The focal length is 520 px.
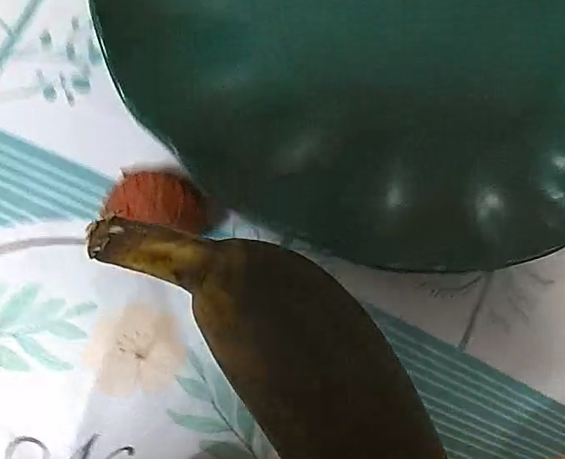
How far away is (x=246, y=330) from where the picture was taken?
0.099 m

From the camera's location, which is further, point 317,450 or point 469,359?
point 469,359

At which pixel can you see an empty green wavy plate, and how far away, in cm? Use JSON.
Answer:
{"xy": [371, 47], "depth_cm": 18.1}

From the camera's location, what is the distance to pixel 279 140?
0.554 feet

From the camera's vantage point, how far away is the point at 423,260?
160mm

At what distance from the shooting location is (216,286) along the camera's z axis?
0.103m

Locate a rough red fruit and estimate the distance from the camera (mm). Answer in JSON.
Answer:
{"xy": [149, 197], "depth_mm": 147}

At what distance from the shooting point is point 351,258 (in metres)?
0.155

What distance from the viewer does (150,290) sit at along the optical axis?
164 mm

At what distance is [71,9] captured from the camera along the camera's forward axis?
166 millimetres

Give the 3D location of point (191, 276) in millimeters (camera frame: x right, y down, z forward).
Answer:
(-19, 9, 105)

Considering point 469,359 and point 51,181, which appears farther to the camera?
point 469,359

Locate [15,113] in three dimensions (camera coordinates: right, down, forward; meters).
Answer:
(-0.093, -0.045, 0.159)

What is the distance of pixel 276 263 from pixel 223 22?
0.340 feet

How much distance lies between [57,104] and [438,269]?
140mm

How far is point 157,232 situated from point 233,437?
0.091m

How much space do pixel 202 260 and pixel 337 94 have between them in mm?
96

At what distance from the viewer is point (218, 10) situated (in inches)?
6.64
